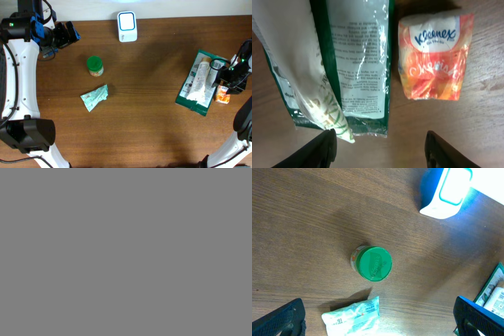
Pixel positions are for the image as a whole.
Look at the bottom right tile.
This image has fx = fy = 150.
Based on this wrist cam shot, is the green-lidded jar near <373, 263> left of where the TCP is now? Yes
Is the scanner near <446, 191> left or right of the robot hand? right
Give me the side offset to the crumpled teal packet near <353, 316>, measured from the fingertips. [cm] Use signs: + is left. 6
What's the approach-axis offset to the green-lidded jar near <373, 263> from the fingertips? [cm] 17
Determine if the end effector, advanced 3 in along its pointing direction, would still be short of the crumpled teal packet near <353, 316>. Yes
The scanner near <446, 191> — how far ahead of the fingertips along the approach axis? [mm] 307
